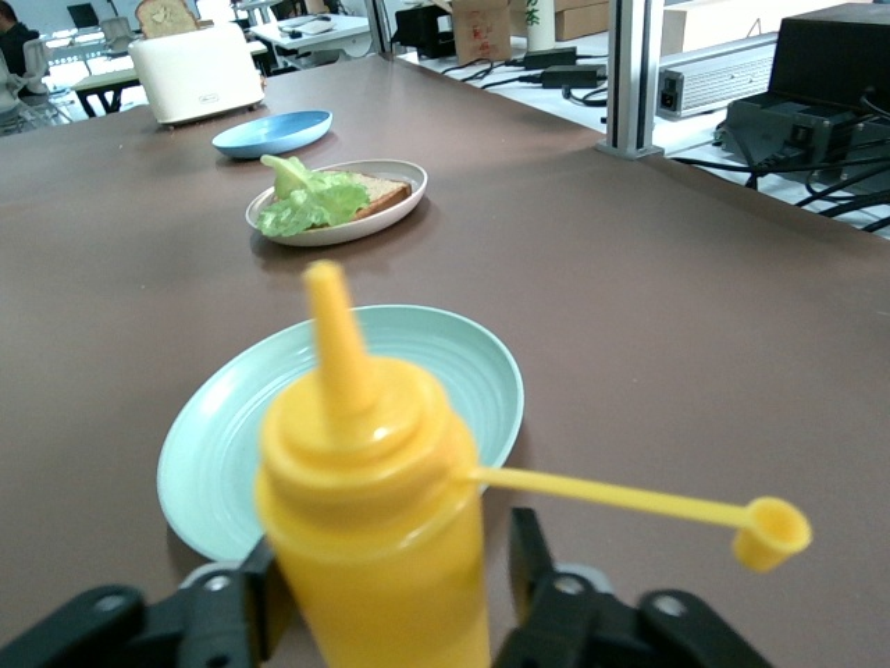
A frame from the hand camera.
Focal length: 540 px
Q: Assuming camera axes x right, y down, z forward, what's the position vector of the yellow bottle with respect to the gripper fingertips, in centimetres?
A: (-0.3, -3.0, -7.0)
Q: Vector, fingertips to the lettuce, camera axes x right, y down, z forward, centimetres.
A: (-12.0, -19.4, 35.8)
